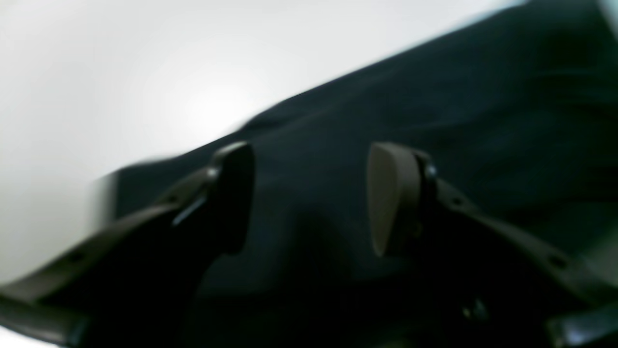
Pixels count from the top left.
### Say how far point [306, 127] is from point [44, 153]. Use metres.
Roughly 0.230m.

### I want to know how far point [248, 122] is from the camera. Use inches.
Approximately 7.9in.

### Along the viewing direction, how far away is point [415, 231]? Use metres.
Depth: 0.085m.

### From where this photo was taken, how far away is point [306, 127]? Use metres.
I'd estimate 0.183m.

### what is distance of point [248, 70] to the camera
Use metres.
About 0.212m from the camera.

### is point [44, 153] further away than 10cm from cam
yes

